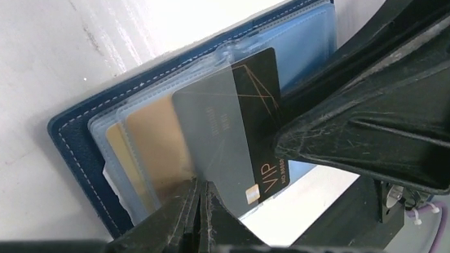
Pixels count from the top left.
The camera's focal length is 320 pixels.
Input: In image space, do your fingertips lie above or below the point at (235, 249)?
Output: Above
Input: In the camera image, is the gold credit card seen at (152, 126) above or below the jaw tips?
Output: Above
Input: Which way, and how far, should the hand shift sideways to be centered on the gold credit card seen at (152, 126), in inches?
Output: Left 0.7 inches
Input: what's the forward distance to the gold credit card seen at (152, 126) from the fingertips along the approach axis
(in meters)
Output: 0.008 meters
